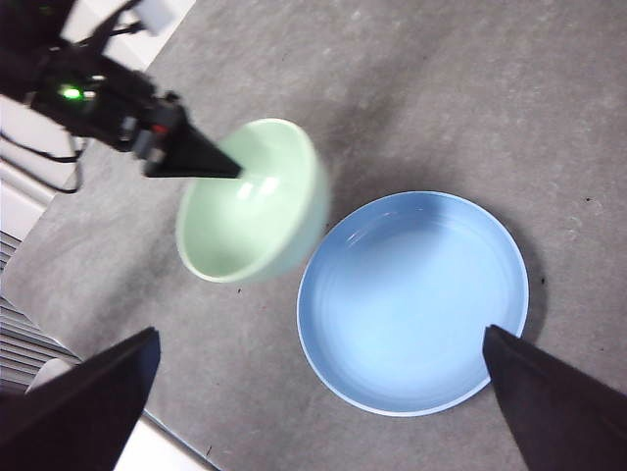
The gripper must shift which way to line up with the blue plate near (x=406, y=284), left or right?
Answer: right
The gripper must shift which way to line up with the green bowl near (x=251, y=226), left or right?
Answer: left
how far till the fingertips are even with the green bowl
In centimeters, please. Number only.
Answer: 29.4
How far in front of the tool tip does the blue plate sit along the tool axis, ignoring sideways offset (centimeters)? Number only.
Answer: 25.2
